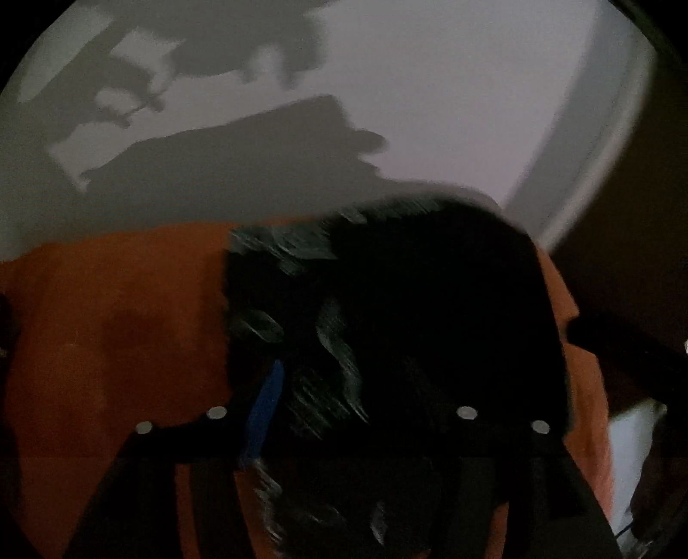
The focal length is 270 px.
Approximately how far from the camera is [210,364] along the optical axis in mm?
223

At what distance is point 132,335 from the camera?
21.5 cm

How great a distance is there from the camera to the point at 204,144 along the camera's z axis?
345 millimetres

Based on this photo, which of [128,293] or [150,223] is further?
[150,223]

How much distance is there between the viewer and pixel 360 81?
0.300 metres

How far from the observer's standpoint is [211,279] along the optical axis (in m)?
0.273

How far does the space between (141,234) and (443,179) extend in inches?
21.21

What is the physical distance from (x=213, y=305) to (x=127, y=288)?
122mm

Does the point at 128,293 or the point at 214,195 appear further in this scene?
the point at 214,195

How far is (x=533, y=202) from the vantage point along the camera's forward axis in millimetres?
523

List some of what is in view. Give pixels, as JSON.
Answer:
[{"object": "black cloth", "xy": [409, 310]}, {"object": "orange cover", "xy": [112, 344]}]

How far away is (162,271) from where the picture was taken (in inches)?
10.33

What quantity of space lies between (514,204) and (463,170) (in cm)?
20.2

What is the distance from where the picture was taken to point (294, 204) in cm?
48.8

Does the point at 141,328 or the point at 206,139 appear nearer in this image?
the point at 141,328

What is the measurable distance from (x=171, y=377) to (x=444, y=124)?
1.705ft

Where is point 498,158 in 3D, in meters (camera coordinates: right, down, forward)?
(0.312, -0.260, 0.421)

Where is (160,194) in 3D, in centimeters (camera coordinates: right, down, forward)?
(-35.0, -17.8, 39.9)
